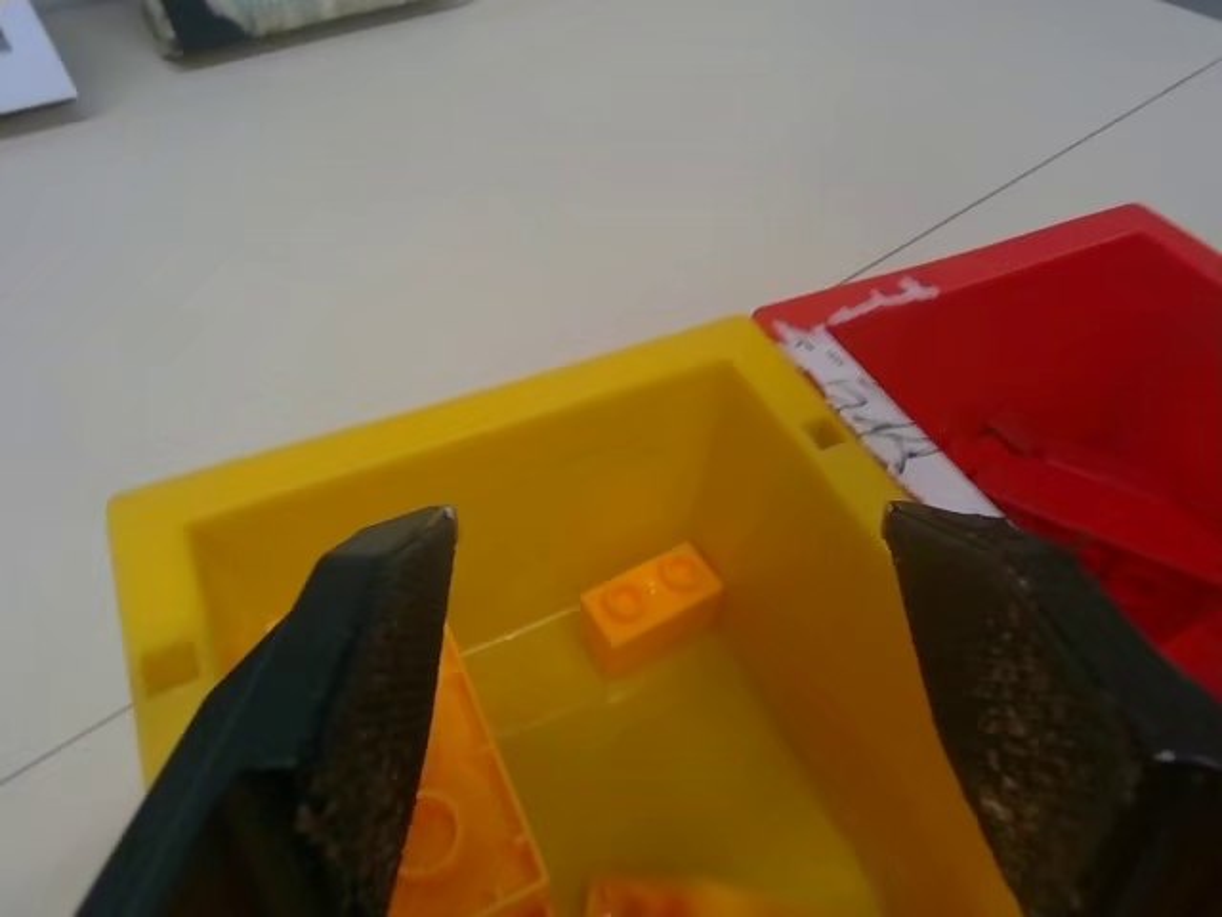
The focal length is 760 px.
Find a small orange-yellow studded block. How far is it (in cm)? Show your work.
Location: (653, 604)
Opposite edges: (588, 640), (716, 576)
Span in the image = sqrt((716 - 588)^2 + (640 - 576)^2) = 143 px
Physical span ≈ 3.4 cm
Distance = focal length * physical span / span in the image = 760 * 3.4 / 143 = 18.1 cm
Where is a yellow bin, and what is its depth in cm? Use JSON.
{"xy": [480, 440], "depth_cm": 13.1}
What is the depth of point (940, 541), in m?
0.085
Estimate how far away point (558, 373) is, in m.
0.140
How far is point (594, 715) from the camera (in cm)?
17.6
